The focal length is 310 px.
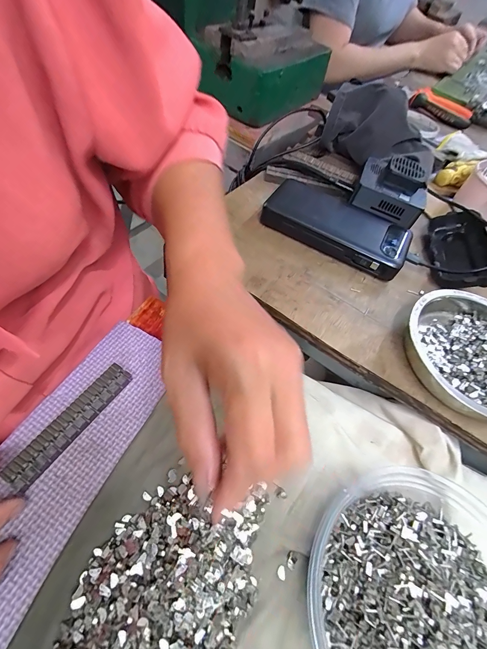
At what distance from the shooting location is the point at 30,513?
0.20 meters

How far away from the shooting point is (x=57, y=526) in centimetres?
19.4

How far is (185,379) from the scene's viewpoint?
146 millimetres

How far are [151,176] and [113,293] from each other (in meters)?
0.13

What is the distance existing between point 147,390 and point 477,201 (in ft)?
1.36

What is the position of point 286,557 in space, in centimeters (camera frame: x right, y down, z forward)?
(2.8, 15.0, 20.1)

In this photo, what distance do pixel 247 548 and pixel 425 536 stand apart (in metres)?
0.11

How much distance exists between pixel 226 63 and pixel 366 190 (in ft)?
1.22

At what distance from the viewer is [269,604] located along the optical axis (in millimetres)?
188

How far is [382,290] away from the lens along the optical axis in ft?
1.03

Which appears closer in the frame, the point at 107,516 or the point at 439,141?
the point at 107,516

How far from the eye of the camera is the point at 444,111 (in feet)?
1.80

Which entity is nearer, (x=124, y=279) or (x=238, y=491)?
(x=238, y=491)

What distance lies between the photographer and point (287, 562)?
20.0 cm

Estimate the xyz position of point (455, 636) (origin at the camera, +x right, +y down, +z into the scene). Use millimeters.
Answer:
(106, 156, 156)

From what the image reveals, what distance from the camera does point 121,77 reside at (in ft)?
0.55

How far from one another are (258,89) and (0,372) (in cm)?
52.5

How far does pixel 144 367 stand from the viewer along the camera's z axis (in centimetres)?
26.1

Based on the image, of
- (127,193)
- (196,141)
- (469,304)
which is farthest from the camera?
(469,304)

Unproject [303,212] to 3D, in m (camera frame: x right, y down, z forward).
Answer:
(0.062, -0.116, 0.323)

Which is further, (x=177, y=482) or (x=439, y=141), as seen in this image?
(x=439, y=141)

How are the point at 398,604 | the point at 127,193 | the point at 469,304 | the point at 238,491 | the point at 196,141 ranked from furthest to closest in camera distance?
the point at 469,304 → the point at 127,193 → the point at 196,141 → the point at 398,604 → the point at 238,491

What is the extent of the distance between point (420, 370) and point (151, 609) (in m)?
0.25
